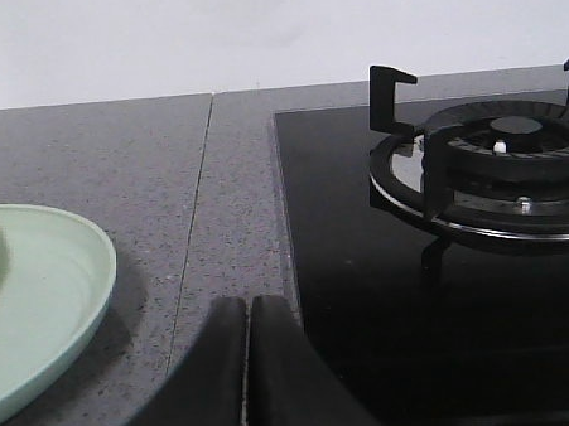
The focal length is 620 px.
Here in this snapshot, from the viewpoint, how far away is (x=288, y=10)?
0.618 m

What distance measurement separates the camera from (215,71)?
64.1 centimetres

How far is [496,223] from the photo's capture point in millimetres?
342

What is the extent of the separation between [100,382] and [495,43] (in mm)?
542

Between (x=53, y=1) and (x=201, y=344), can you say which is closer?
(x=201, y=344)

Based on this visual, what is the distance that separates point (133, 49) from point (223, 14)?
0.100 m

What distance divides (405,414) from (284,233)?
153mm

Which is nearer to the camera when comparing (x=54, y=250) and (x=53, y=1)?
(x=54, y=250)

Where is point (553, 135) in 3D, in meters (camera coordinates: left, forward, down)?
(-0.162, 0.388, -0.047)

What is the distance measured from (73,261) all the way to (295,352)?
0.872 ft

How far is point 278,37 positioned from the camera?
0.630m

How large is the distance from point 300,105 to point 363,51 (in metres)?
0.104

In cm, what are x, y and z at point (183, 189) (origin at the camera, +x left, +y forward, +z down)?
(7.1, 43.4, -1.6)

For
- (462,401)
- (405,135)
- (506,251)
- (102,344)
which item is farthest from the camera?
(405,135)

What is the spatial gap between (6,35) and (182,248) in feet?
1.268

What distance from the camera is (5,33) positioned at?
60.8 cm

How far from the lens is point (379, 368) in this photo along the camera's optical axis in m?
0.258

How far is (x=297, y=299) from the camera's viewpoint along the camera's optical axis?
1.015 feet

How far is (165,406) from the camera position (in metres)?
0.077

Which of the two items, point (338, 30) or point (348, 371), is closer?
point (348, 371)

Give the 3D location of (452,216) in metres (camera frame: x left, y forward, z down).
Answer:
(-0.093, 0.354, 0.002)

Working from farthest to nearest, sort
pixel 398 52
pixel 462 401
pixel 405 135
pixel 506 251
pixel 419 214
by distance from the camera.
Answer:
pixel 398 52 → pixel 405 135 → pixel 419 214 → pixel 506 251 → pixel 462 401

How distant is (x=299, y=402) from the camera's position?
0.079m
